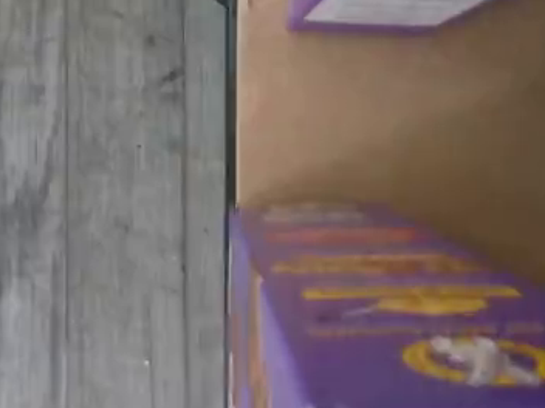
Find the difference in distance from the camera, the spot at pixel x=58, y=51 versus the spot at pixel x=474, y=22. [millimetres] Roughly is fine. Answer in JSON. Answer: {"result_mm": 50}
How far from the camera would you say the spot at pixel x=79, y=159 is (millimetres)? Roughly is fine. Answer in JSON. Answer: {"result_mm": 367}
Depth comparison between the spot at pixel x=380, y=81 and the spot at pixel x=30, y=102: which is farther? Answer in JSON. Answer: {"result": "spot at pixel x=30, y=102"}
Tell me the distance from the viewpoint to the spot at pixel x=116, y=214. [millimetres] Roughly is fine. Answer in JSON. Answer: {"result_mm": 370}
